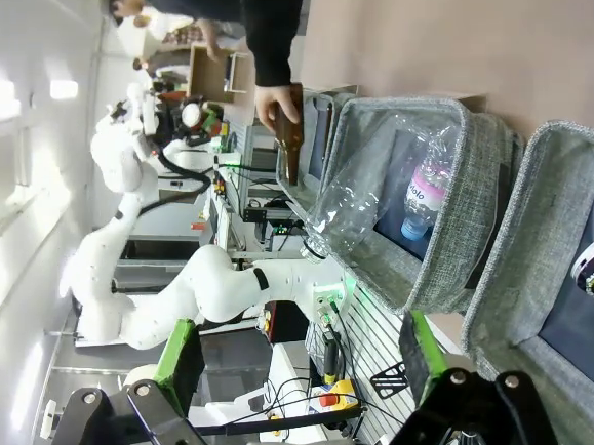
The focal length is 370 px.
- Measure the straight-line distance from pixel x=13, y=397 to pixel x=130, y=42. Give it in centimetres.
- Close to 441.0 centimetres.
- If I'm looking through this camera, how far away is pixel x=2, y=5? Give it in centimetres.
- I'd estimate 203.2 centimetres.
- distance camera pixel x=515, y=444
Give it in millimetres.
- 71 millimetres from the camera.
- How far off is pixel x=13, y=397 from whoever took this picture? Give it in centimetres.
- 237.2 centimetres, roughly.
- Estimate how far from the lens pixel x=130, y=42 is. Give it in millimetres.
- I'd estimate 4215 millimetres.
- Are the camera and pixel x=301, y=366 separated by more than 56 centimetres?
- Yes.
